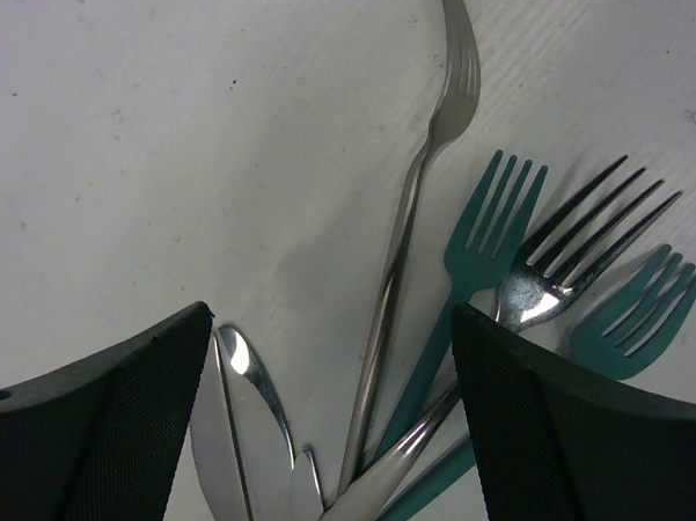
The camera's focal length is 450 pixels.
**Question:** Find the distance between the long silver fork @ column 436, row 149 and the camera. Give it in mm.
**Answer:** 162mm

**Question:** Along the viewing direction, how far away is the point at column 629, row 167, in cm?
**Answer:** 14.8cm

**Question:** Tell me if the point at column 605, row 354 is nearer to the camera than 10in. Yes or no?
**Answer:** yes

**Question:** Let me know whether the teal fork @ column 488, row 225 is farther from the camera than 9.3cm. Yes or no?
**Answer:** yes

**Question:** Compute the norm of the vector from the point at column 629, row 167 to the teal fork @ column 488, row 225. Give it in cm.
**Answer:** 4.9cm

